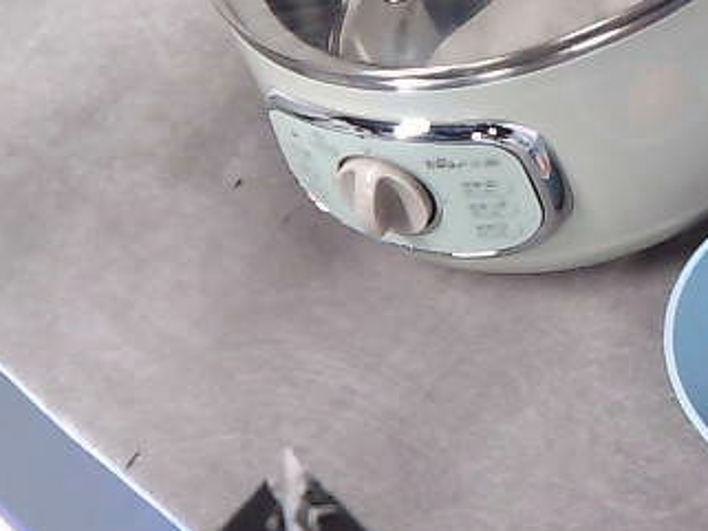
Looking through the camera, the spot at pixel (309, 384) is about 0.44 meters away.
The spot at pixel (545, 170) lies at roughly 0.34 meters from the camera.
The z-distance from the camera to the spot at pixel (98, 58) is 0.62 meters.
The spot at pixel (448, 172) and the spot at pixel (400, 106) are 0.03 meters apart.
